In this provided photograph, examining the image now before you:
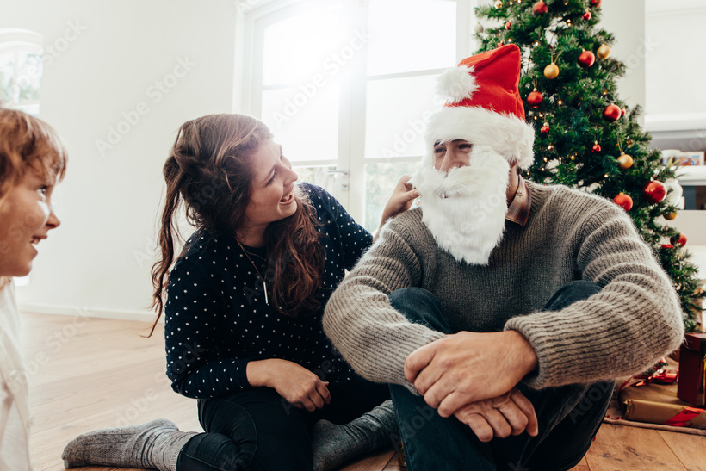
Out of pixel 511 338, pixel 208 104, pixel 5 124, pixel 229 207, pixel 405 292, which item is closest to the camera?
pixel 5 124

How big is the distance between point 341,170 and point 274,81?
857mm

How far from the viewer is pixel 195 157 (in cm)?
104

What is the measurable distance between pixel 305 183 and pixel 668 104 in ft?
12.9

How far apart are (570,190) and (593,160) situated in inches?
31.9

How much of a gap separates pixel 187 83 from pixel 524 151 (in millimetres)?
2930

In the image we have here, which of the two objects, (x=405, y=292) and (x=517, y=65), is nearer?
(x=405, y=292)

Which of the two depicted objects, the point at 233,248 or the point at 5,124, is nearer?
the point at 5,124

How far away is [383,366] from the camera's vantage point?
0.72 metres

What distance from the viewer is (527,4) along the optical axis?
182 cm

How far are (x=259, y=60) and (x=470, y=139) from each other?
2804mm

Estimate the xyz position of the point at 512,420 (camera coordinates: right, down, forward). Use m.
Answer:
(0.22, 0.25, 0.62)

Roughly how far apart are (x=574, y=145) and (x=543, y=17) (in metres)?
0.52

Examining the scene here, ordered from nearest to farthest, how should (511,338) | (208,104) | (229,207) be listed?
1. (511,338)
2. (229,207)
3. (208,104)

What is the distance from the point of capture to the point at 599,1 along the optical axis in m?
1.81

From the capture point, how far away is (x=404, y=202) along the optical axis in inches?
44.1

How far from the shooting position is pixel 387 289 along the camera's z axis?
0.89m

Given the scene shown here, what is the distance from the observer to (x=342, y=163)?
3175mm

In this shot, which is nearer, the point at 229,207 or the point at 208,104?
the point at 229,207

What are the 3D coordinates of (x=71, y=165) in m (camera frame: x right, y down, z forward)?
(-2.16, -0.53, 3.76)

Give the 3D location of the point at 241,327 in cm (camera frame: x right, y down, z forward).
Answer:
(-25, 21, 106)

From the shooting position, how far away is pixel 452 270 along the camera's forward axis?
38.7 inches

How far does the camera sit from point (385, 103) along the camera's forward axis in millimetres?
3094
